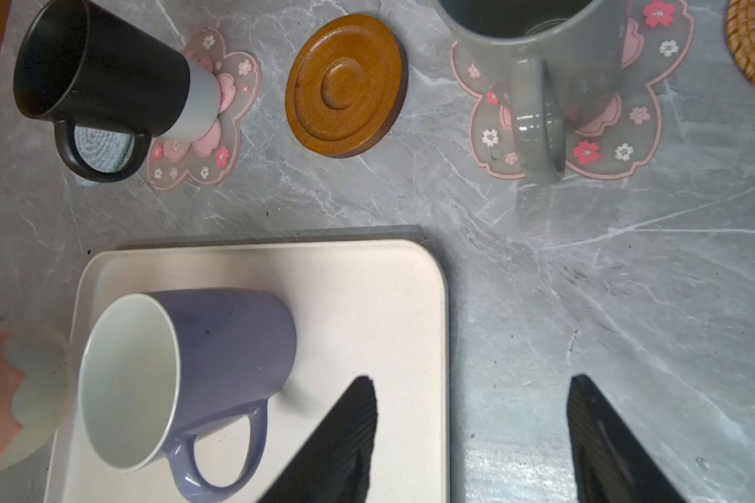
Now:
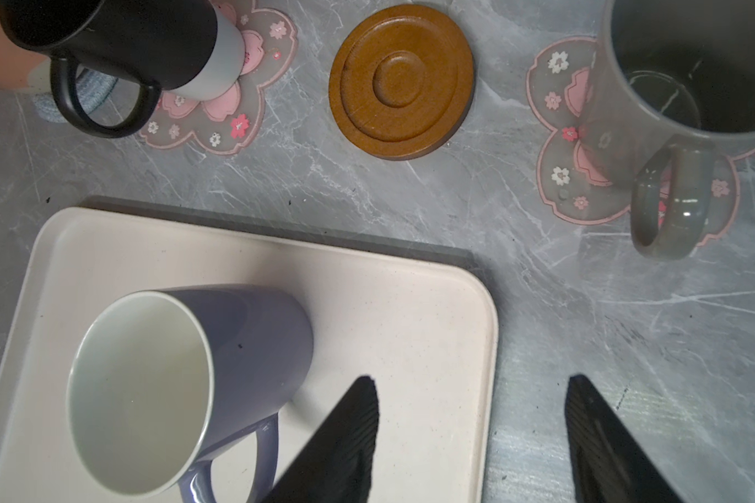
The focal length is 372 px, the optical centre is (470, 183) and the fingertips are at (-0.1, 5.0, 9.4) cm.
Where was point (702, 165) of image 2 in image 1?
[538, 74]
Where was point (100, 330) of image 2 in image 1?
[101, 333]
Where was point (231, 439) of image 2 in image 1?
[217, 418]
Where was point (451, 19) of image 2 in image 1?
[379, 20]
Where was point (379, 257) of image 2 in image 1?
[340, 244]
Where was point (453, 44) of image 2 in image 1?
[382, 41]
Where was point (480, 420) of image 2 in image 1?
[443, 382]
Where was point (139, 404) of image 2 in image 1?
[144, 399]
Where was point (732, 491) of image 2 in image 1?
[696, 418]
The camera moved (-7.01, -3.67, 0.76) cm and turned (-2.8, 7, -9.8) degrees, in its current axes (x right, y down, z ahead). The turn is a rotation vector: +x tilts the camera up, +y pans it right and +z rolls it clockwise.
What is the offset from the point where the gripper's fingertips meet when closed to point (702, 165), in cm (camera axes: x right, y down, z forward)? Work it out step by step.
In image 1: (538, 74)
Lens distortion: small
Corrected for the turn = (538, 74) rotated by (2.8, -7, 9.8) degrees = (512, 66)
Parallax in x = 512 − 702 = -190 px
Pixels from centre = 512 − 470 = 42 px
Depth = (focal length × move right − pixels from centre × move ahead) / parallax = (372 × (-7.01) − 42 × 0.76) / (-190) = (-2607.72 − 31.92) / (-190) = -2639.64 / (-190) = 13.9 cm
Right of the camera = (x − centre x) × depth / focal length = (702 − 470) × 13.9 / 372 = 8.7 cm
Down from the camera = (y − centre y) × depth / focal length = (165 − 183) × 13.9 / 372 = -0.7 cm
From the fingertips = (right, down, depth) − fingertips = (8.7, -0.7, 13.9) − (-0.1, 5.0, 9.4) = (8.8, -5.7, 4.5) cm
Between the fingers? no
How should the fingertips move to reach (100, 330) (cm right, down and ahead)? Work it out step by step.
In image 1: (101, 333)
Lens distortion: small
Corrected for the turn = (101, 333) rotated by (2.8, -7, 9.8) degrees = (-18, 256)
Parallax in x = -18 − 100 = -118 px
Pixels from centre = -18 − 470 = -488 px
Depth = (focal length × move right − pixels from centre × move ahead) / parallax = (372 × (-7.01) − (-488) × 0.76) / (-118) = (-2607.72 − (-370.88)) / (-118) = -2236.84 / (-118) = 19.0 cm
Right of the camera ≈ -19.0 cm
Down from the camera ≈ 7.1 cm
From the fingertips = (right, down, depth) − fingertips = (-19.0, 7.1, 19.0) − (-0.1, 5.0, 9.4) = (-18.9, 2.1, 9.6) cm
Between the fingers? no
